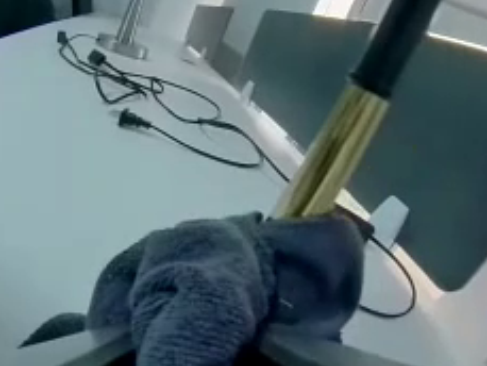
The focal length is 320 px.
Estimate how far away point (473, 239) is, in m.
0.27
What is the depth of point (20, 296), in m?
0.15
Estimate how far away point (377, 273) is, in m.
0.31
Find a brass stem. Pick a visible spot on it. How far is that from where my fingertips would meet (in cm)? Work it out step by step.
Where the fingertips would meet: pixel (187, 325), depth ≈ 10.7 cm
Brass stem: pixel (332, 158), depth ≈ 10.9 cm
Ahead = object depth − fingertip depth = 10.9 − 10.7 = 0.2 cm
Right of the fingertips ≈ 5.1 cm
Down from the fingertips ≈ -5.9 cm
Straight-line distance = √(ahead² + right² + down²) = √(0.2² + 5.1² + (-5.9)²) = 7.8 cm
